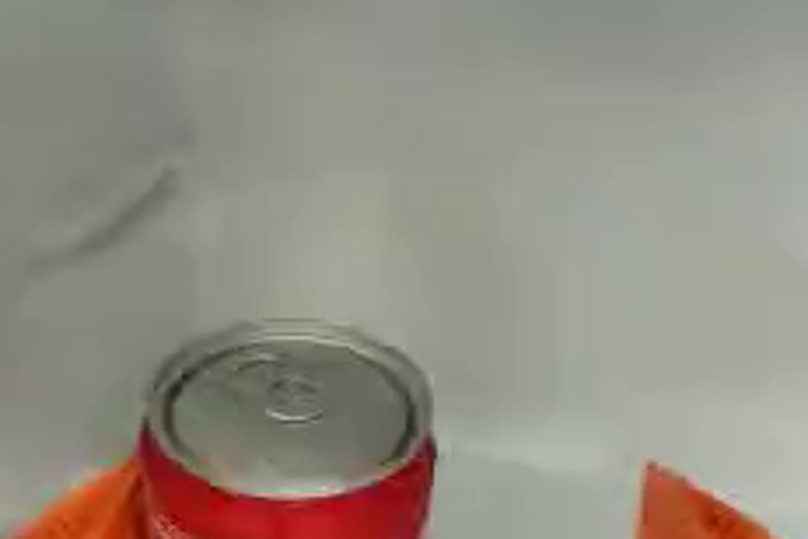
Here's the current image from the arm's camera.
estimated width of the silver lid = 5 centimeters
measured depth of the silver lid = 16 centimeters
